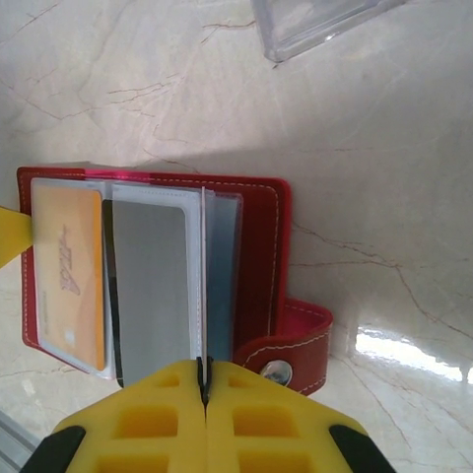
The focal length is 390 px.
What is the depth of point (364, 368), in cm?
12.5
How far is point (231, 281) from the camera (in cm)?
13.2
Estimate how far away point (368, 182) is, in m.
0.114
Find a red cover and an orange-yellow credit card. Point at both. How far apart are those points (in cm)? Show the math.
Red cover: at (277, 327), depth ~ 12.9 cm
Orange-yellow credit card: at (67, 212), depth ~ 18.2 cm
Gap across the image ~ 9.8 cm
Depth gap = 18.2 - 12.9 = 5.3 cm
Total distance = sqrt(gap across the image**2 + depth gap**2) = sqrt(9.8**2 + 5.3**2) = 11.1 cm
